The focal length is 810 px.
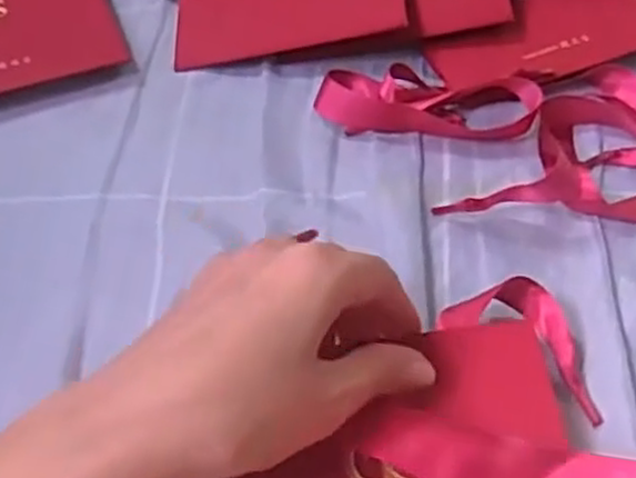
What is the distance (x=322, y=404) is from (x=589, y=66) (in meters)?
0.294

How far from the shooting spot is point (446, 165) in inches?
16.51

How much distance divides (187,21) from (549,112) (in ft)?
0.738

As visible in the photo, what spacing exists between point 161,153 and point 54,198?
0.057m

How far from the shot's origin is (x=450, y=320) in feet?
1.092

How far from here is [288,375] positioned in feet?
0.798

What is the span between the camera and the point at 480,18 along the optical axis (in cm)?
46.3

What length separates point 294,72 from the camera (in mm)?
473

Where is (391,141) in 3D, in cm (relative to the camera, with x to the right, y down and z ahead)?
(4.0, -5.2, 43.2)

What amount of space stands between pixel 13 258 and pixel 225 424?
8.13 inches

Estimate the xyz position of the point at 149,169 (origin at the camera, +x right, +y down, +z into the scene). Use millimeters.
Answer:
(-87, -37, 431)

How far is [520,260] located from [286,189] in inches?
4.77

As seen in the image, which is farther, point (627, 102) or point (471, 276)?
point (627, 102)

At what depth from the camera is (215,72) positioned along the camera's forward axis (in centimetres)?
48.0

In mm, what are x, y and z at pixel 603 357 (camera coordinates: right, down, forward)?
(120, 49, 336)

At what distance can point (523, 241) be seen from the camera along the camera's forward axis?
0.385m

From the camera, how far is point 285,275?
0.845ft

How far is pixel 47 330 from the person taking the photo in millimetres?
363
